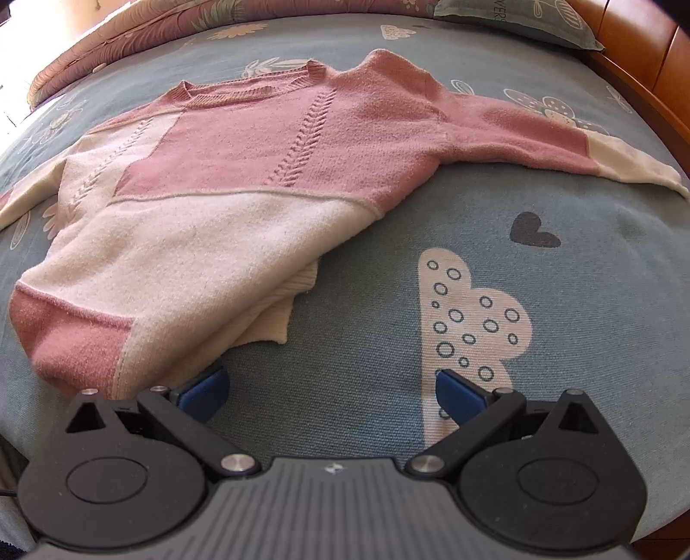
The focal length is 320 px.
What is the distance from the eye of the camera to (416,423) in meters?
0.15

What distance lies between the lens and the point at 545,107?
0.31 meters

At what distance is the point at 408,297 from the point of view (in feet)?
0.59

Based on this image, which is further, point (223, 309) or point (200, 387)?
point (223, 309)

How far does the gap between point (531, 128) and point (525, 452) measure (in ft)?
1.08

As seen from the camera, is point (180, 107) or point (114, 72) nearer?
point (180, 107)

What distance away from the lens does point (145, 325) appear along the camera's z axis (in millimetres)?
125

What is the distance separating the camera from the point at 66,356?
0.383 ft

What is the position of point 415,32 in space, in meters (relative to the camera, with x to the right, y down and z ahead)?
(0.162, -0.519, 0.458)

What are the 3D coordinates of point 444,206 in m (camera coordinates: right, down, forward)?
(0.078, -0.063, 0.211)

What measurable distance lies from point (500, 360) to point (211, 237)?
0.560 ft

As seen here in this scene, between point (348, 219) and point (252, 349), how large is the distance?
0.297 feet

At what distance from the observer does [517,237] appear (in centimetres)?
19.3

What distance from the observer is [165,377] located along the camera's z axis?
134 mm

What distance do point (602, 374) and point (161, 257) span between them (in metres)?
0.27

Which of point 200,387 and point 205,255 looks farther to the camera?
point 205,255

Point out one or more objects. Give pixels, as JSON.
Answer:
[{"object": "sweater", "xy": [225, 185]}]

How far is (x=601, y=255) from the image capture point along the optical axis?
17.9cm
